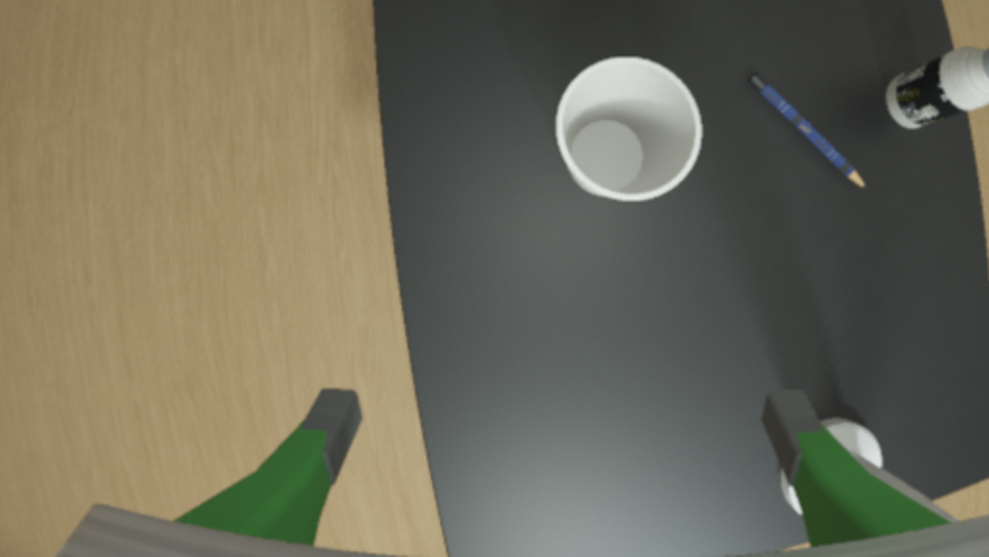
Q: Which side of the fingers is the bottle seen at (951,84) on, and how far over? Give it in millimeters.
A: right by 292mm
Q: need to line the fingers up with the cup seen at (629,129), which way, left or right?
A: right
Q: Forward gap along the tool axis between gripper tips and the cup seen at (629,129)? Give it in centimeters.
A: 37.5cm
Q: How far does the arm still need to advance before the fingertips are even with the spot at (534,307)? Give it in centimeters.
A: 32.3cm
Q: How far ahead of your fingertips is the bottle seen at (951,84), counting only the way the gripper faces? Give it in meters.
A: 0.321m
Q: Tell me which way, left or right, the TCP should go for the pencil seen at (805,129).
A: right
